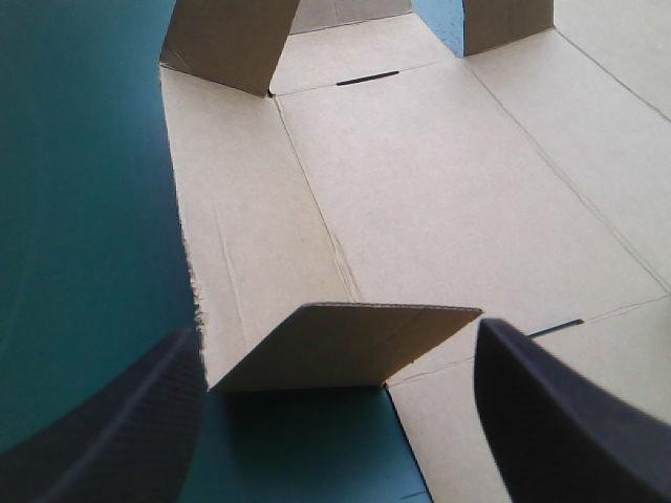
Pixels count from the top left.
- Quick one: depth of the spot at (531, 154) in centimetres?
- Approximately 39.6 centimeters.
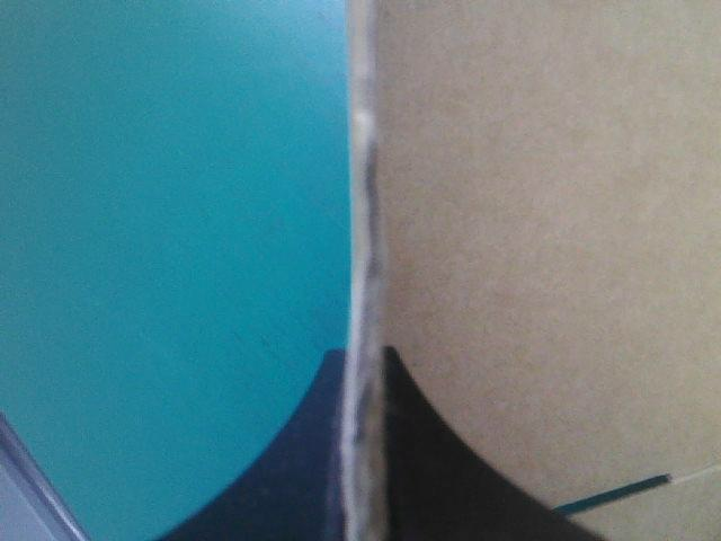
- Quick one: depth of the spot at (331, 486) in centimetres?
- Approximately 7.0 centimeters.
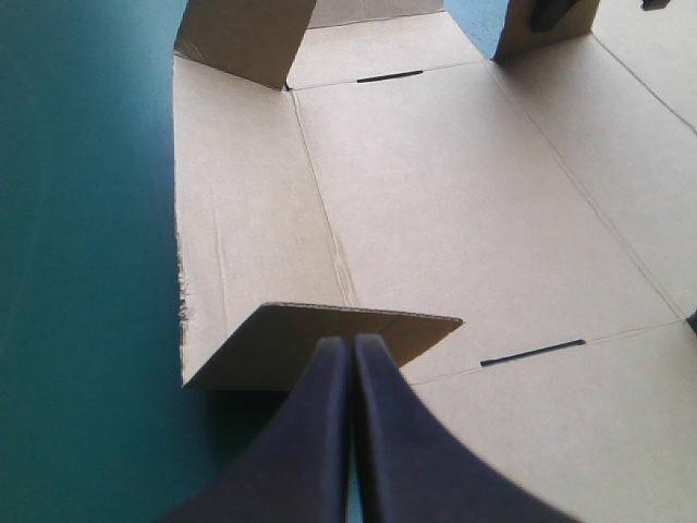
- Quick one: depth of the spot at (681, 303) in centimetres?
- Approximately 31.4 centimeters.
